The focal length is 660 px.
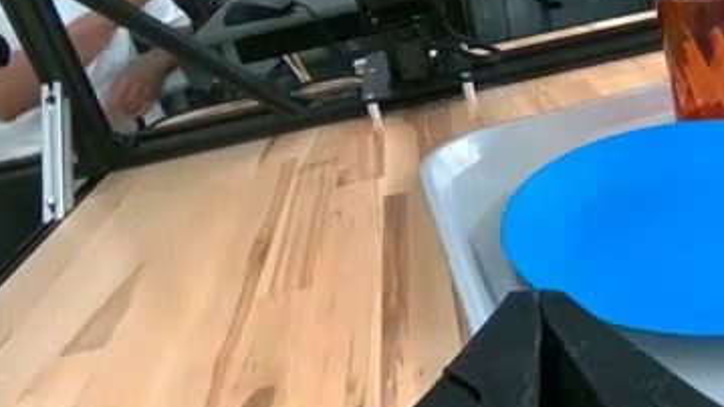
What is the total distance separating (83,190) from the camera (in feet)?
2.446

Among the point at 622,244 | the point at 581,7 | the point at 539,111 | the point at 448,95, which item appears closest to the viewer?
the point at 622,244

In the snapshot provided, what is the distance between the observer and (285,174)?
2.098ft

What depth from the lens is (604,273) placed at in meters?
0.359

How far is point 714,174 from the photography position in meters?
0.417

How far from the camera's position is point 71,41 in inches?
28.89

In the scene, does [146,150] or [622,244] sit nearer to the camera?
[622,244]

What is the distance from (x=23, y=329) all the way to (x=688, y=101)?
51.0cm

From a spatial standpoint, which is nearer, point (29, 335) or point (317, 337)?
point (317, 337)

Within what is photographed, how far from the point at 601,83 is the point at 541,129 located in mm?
140

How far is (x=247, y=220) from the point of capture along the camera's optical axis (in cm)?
56.9

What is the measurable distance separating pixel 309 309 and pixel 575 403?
356 mm

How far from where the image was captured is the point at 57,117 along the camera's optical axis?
730mm

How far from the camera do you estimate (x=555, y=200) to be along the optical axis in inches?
16.75

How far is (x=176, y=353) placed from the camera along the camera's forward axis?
1.379 feet

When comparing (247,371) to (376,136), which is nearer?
(247,371)

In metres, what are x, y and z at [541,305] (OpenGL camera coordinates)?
(0.026, -0.015, -0.094)

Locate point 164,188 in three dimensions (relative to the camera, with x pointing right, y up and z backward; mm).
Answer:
(-191, 15, -690)

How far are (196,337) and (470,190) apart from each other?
220mm

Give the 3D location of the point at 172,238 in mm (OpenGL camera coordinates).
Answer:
(-153, -29, -575)

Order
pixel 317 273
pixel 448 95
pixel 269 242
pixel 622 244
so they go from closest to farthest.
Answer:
pixel 622 244
pixel 317 273
pixel 269 242
pixel 448 95

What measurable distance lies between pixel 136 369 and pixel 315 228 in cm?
16.2

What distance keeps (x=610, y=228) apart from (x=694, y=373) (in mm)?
134
